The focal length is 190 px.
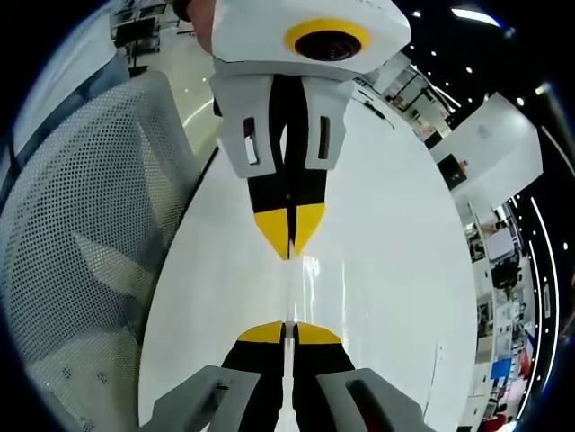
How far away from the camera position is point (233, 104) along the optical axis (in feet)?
0.223

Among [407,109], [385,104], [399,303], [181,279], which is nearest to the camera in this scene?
[181,279]

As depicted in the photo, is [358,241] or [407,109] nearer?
[358,241]

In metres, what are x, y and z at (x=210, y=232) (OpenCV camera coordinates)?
(-0.092, 0.005, 0.211)

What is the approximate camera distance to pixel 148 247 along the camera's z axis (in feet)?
0.576

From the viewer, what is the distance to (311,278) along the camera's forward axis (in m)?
0.241

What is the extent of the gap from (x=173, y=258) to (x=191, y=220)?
5.2 centimetres

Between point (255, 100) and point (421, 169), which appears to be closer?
point (255, 100)

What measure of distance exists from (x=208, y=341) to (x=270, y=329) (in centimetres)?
11.8

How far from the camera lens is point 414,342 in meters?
0.268

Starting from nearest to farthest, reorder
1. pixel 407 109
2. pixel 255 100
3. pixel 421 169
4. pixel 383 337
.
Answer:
pixel 255 100 < pixel 383 337 < pixel 421 169 < pixel 407 109

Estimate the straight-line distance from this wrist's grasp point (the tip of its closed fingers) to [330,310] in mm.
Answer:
124

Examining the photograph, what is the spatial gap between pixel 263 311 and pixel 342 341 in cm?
11.9

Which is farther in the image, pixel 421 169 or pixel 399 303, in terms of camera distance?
pixel 421 169

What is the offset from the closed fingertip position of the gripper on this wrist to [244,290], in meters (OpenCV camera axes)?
(-0.061, 0.013, 0.073)

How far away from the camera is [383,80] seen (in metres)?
3.322

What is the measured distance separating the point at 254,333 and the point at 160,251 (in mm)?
176

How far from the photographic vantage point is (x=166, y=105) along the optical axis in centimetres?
14.3

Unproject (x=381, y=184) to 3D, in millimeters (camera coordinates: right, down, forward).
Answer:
(232, -110, 428)

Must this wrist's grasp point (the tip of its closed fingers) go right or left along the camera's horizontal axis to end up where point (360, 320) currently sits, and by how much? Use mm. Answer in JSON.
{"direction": "right", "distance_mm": 95}

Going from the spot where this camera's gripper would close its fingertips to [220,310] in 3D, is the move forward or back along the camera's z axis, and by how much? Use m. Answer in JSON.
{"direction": "forward", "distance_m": 0.052}

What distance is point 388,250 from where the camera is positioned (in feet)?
1.092

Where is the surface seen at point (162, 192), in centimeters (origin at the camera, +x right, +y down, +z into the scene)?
(-14.9, -4.3, 18.4)

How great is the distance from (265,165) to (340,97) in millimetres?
53

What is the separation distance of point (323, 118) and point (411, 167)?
2.439 feet

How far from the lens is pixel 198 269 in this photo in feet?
0.616

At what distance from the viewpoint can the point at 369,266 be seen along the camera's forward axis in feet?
0.962
